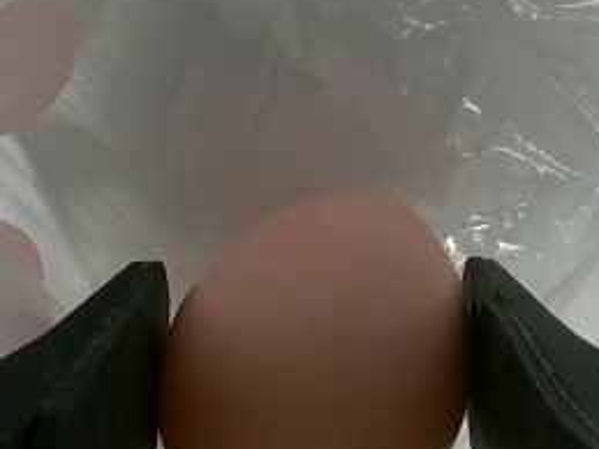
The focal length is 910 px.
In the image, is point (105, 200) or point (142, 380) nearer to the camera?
point (142, 380)

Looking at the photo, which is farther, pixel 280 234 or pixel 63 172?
pixel 63 172

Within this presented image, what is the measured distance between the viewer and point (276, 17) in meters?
0.137

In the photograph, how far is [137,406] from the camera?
0.124m

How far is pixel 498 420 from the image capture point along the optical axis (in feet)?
0.386

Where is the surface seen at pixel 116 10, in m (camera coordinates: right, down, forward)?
(-0.028, -0.033, 0.137)

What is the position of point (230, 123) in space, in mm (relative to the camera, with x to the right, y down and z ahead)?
(-11, -16, 146)

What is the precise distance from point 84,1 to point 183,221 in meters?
0.041

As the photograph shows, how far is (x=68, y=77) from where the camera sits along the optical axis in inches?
5.59

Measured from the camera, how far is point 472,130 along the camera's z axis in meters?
0.148

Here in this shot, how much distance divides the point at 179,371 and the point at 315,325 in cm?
2.2

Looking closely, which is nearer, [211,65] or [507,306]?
[507,306]

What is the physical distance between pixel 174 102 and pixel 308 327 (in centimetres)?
4.7

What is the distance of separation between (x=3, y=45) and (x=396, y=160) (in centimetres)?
6.5

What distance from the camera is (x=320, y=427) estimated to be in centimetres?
11.9

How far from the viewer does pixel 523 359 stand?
0.104 m

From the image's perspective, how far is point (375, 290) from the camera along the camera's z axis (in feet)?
0.401

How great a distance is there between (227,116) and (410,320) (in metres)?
0.046

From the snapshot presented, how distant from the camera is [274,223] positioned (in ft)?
0.433

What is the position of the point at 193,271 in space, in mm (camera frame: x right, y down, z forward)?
(-19, 8, 161)
